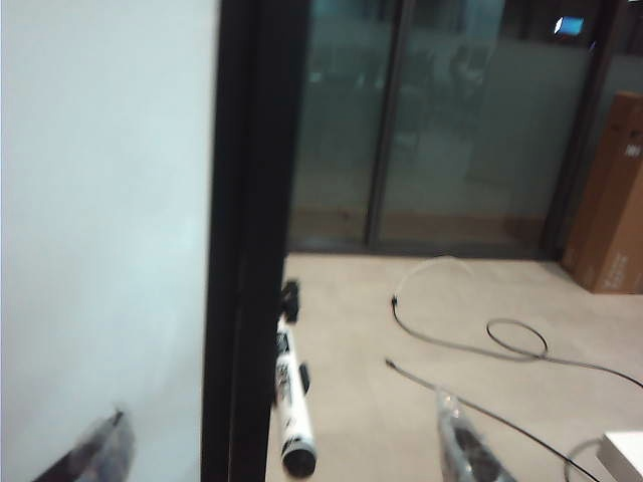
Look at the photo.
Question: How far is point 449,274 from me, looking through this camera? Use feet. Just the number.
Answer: 8.2

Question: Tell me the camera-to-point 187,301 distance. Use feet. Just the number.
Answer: 0.7

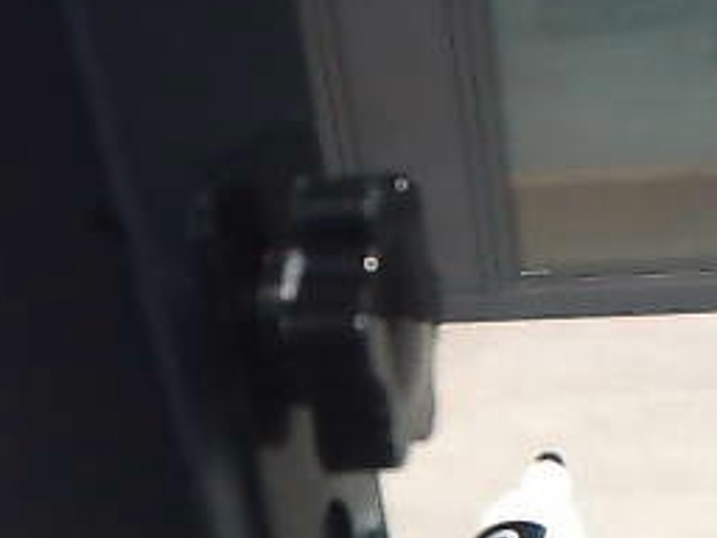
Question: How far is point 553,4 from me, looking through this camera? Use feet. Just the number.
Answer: 6.7

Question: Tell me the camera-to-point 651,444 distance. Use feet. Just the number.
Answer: 5.9

